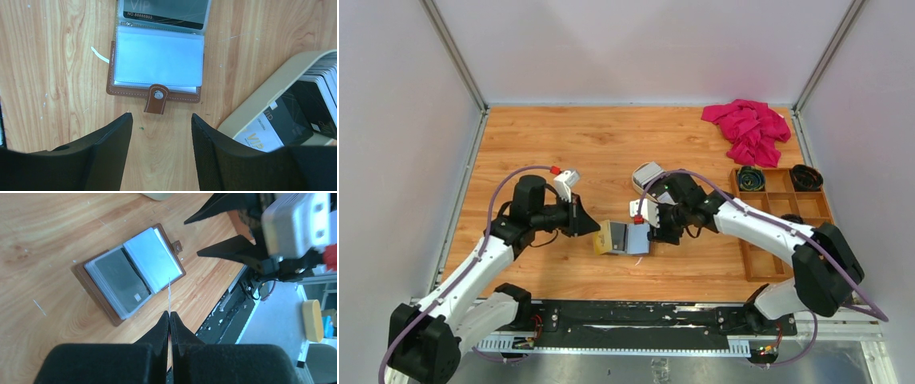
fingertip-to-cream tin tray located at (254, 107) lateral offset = Right: 11 cm
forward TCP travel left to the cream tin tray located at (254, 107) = 3 cm
